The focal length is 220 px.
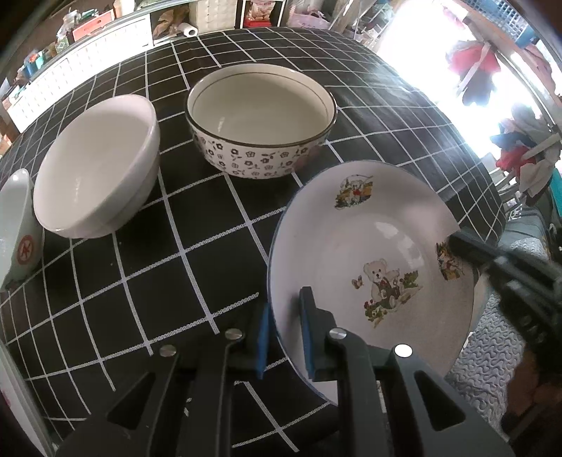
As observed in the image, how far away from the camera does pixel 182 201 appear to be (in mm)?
146

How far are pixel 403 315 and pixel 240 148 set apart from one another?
0.16 metres

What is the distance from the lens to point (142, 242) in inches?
5.16

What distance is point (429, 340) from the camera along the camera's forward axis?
0.13 m

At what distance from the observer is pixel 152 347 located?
0.358 feet

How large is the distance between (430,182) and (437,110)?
0.25 meters

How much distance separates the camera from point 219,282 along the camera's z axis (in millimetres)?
133

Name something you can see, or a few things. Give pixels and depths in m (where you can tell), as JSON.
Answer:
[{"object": "plain white ceramic bowl", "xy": [98, 165]}, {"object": "white grid", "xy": [182, 253], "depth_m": 0.135}]

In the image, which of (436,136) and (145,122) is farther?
(436,136)

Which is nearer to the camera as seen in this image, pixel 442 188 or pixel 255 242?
pixel 255 242

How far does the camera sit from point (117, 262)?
0.400 feet

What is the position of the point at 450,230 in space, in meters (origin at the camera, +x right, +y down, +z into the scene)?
(0.147, -0.004, 0.149)

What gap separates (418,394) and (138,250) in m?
0.17

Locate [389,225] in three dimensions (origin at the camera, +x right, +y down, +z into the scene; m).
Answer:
(0.085, -0.008, 0.159)

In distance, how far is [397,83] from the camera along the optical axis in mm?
292

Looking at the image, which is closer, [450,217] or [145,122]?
[145,122]

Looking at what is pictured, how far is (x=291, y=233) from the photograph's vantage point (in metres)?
0.12

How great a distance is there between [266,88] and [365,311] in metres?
0.19
